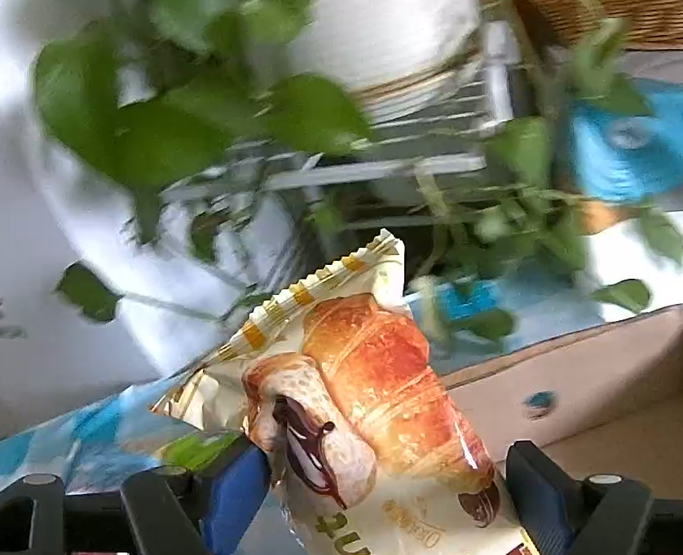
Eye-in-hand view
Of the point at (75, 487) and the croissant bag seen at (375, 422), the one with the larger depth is the point at (75, 487).
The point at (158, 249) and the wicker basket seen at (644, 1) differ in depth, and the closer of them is the wicker basket seen at (644, 1).
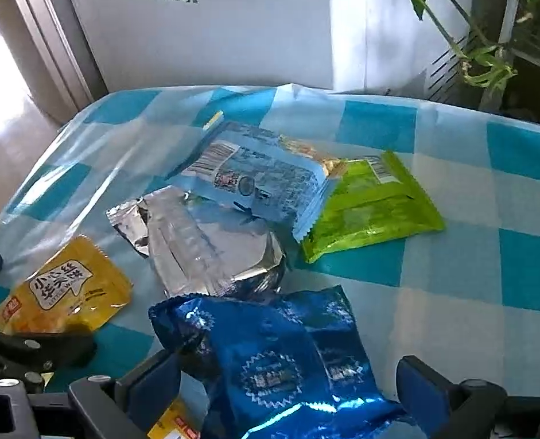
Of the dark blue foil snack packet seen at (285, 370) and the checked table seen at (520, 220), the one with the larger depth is the checked table.
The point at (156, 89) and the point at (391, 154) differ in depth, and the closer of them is the point at (391, 154).
